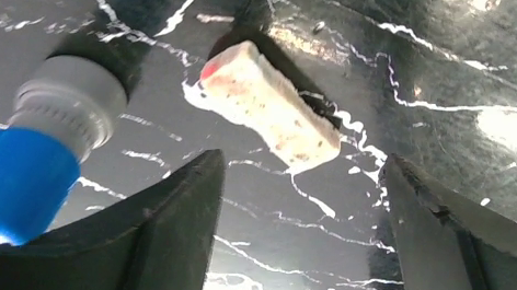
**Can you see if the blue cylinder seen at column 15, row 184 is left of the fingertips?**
yes

